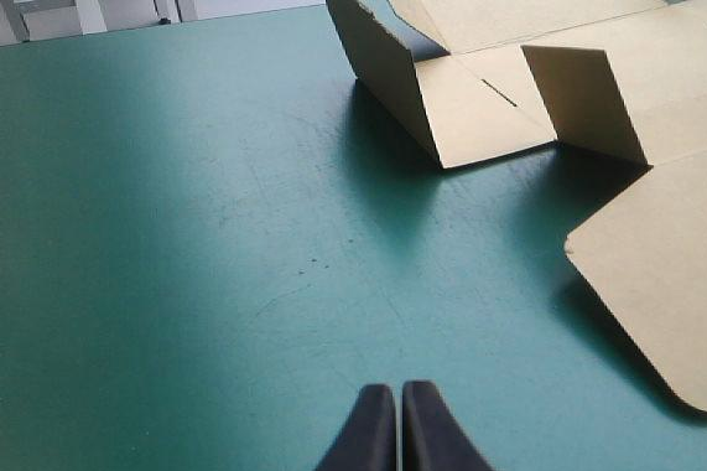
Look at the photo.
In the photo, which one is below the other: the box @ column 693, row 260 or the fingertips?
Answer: The fingertips.
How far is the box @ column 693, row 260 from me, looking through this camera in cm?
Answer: 40.2 centimeters.
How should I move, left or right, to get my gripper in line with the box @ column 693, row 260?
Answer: Right.
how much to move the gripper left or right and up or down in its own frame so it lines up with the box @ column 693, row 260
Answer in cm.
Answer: 19.8 centimeters right, 6.7 centimeters down.
